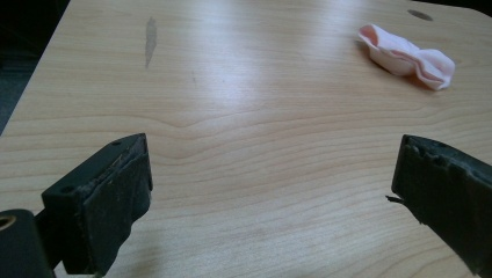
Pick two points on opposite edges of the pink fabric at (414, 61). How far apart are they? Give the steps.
Physical size ≈ 10.5 cm
Edges: (366, 42), (452, 76)
Apparent size = √((452 - 366)² + (76 - 42)²) = 92 px
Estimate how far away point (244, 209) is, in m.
0.128
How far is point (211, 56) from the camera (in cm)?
22.3
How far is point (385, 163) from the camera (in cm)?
17.2
